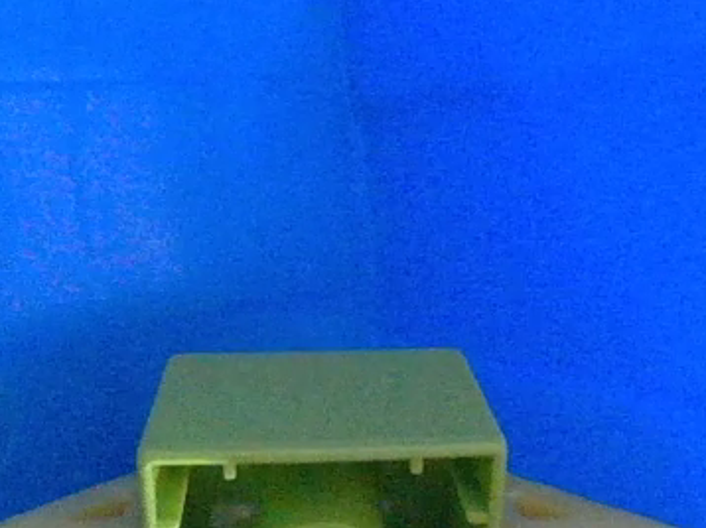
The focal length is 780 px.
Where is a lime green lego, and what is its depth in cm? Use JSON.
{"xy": [320, 491], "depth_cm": 7.9}
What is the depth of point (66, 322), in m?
0.10
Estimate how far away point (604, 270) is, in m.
0.09
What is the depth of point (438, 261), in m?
0.11
